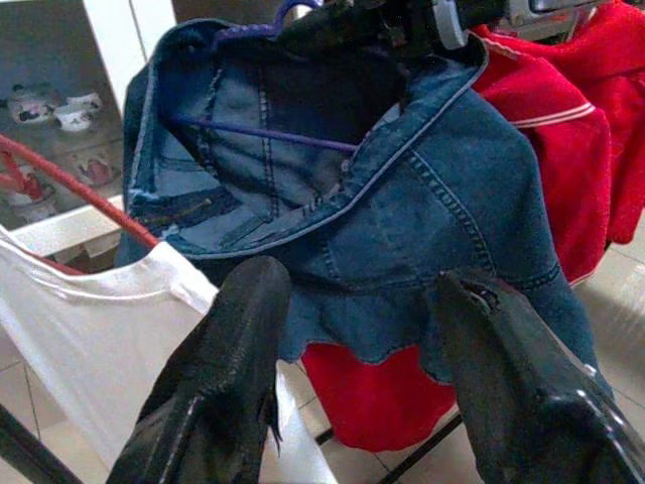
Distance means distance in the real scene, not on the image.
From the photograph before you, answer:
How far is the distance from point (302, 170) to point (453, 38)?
0.513 feet

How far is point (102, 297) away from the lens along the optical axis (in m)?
0.28

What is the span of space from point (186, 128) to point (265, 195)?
90 millimetres

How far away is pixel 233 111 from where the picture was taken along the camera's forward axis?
0.36m

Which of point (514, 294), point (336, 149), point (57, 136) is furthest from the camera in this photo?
point (57, 136)

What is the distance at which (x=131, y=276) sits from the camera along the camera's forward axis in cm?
25.4

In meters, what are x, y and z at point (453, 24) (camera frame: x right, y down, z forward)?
(0.077, -0.131, 0.247)

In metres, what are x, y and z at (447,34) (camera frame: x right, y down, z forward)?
(0.075, -0.127, 0.251)

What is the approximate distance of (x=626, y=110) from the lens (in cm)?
47.0

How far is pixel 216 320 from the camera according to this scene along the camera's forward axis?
0.07 meters

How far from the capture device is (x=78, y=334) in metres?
0.32

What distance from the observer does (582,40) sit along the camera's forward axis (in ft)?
1.48

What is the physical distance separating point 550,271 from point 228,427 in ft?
1.02

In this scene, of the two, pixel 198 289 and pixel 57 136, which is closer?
pixel 198 289

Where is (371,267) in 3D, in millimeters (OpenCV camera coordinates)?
(34, 20, 312)

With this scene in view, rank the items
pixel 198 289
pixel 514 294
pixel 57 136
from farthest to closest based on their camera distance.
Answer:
pixel 57 136
pixel 198 289
pixel 514 294

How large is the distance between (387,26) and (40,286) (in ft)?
0.98

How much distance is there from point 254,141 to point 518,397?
32.7cm

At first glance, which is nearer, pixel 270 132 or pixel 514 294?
pixel 514 294

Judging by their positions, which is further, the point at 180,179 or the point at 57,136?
the point at 57,136

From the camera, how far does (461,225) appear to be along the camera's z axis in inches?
11.66

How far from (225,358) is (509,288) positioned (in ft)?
0.18

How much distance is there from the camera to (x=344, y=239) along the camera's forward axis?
30.7 cm
